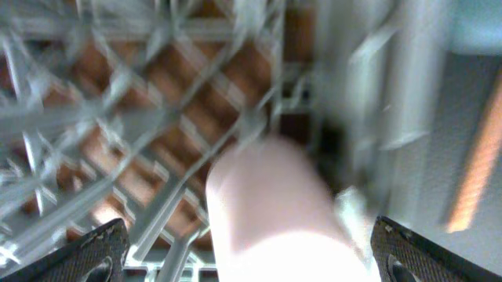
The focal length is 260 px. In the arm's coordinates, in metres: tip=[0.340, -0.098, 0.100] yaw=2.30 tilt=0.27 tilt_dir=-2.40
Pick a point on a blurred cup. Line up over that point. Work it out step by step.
Blurred cup: at (274, 211)
Spot straight below the gripper: (249, 211)
Offset right in the picture ≈ 0.010 m
Offset up in the picture ≈ 0.001 m
Picture right, in the arm's axes = (cos(yaw), sin(yaw)) = (cos(2.30), sin(2.30)) = (-0.666, 0.746)
Picture up, in the arm's axes = (-sin(yaw), cos(yaw)) = (-0.746, -0.666)
Move = offset right × picture right + offset up × picture up = 0.010 × (-0.666, 0.746) + 0.001 × (-0.746, -0.666) = (-0.007, 0.007) m
Target = tip + move = (0.340, -0.098) + (-0.007, 0.007) = (0.333, -0.091) m
Distance to move = √((-0.007)² + 0.007²) = 0.010 m
Lined up to begin with (within 0.02 m)? 0.010 < 0.02, so yes
